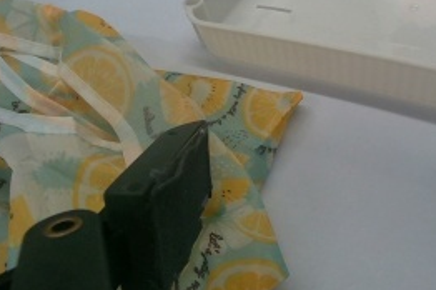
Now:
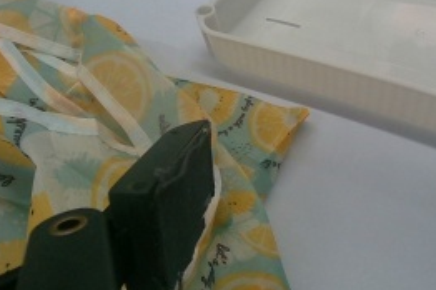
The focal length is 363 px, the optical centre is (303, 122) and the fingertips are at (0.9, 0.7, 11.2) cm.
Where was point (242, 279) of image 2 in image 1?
[237, 266]
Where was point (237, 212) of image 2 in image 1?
[230, 199]
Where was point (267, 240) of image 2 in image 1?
[262, 226]
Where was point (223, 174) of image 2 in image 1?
[216, 162]
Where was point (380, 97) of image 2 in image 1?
[374, 75]
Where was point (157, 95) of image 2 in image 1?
[140, 87]
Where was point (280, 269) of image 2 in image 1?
[277, 254]
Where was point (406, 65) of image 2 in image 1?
[401, 42]
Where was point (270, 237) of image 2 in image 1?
[266, 223]
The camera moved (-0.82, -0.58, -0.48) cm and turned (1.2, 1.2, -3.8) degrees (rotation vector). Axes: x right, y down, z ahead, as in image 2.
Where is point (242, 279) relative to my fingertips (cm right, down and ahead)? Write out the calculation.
Match in image 1: (237, 266)
Lens distortion: small
Without the rotation = (237, 266) rotated by (-1.2, -1.2, 3.8) degrees = (219, 270)
Shift in x = 219 - 242 = -23 px
Pixels from centre = 219 - 303 = -84 px
Depth = (focal length * move right - pixels from centre * move ahead) / shift = (363 * (-0.82) - (-84) * (-0.48)) / (-23) = (-297.66 - 40.32) / (-23) = -337.98 / (-23) = 14.7 cm
Right of the camera = (x - centre x) * depth / focal length = (242 - 303) * 14.7 / 363 = -2.5 cm
Down from the camera = (y - centre y) * depth / focal length = (279 - 122) * 14.7 / 363 = 6.4 cm
Offset = (right, down, depth) - fingertips = (-2.5, 6.4, 14.7) - (0.9, 0.7, 11.2) = (-3.4, 5.7, 3.5) cm
Between the fingers? no
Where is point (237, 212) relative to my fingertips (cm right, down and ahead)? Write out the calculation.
Match in image 1: (230, 199)
Lens distortion: small
Without the rotation = (230, 199) rotated by (-1.2, -1.2, 3.8) degrees = (216, 202)
Shift in x = 216 - 237 = -21 px
Pixels from centre = 216 - 303 = -87 px
Depth = (focal length * move right - pixels from centre * move ahead) / shift = (363 * (-0.82) - (-87) * (-0.48)) / (-21) = (-297.66 - 41.76) / (-21) = -339.42 / (-21) = 16.2 cm
Right of the camera = (x - centre x) * depth / focal length = (237 - 303) * 16.2 / 363 = -2.9 cm
Down from the camera = (y - centre y) * depth / focal length = (212 - 122) * 16.2 / 363 = 4.0 cm
Offset = (right, down, depth) - fingertips = (-2.9, 4.0, 16.2) - (0.9, 0.7, 11.2) = (-3.8, 3.3, 5.0) cm
Between the fingers? no
